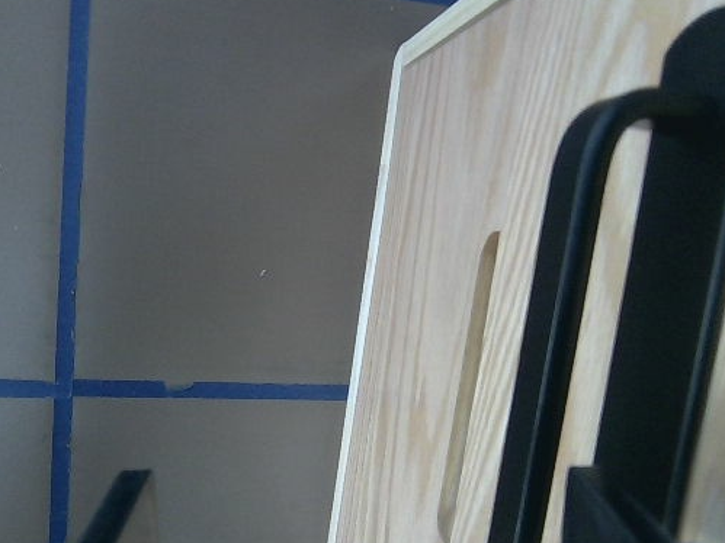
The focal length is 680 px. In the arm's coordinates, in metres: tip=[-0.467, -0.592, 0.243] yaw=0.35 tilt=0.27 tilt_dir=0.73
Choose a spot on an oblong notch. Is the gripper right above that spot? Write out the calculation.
Oblong notch: pixel (470, 385)
Spot straight below the gripper: (236, 349)
Error right in the picture ≈ 0.071 m
Error up in the picture ≈ 0.004 m
Picture right, in the arm's axes = (cos(yaw), sin(yaw)) = (cos(0.35), sin(0.35)) = (0.939, 0.343)
Picture up, in the arm's axes = (-sin(yaw), cos(yaw)) = (-0.343, 0.939)
Move = error right * picture right + error up * picture up = 0.071 * (0.939, 0.343) + 0.004 * (-0.343, 0.939) = (0.065, 0.028) m
New position = tip + move = (-0.467, -0.592) + (0.065, 0.028) = (-0.402, -0.564) m
Distance to move = sqrt(0.065^2 + 0.028^2) = 0.071 m
Lined up (within 0.02 m)? 0.071 >= 0.02, so no
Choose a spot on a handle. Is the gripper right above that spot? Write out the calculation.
Handle: pixel (647, 267)
Spot straight below the gripper: (236, 349)
Error right in the picture ≈ 0.064 m
Error up in the picture ≈ 0.051 m
Picture right, in the arm's axes = (cos(yaw), sin(yaw)) = (cos(0.35), sin(0.35)) = (0.939, 0.343)
Picture up, in the arm's axes = (-sin(yaw), cos(yaw)) = (-0.343, 0.939)
Move = error right * picture right + error up * picture up = 0.064 * (0.939, 0.343) + 0.051 * (-0.343, 0.939) = (0.043, 0.070) m
New position = tip + move = (-0.467, -0.592) + (0.043, 0.070) = (-0.424, -0.522) m
Distance to move = sqrt(0.043^2 + 0.070^2) = 0.082 m
Lined up (within 0.02 m)? 0.082 >= 0.02, so no
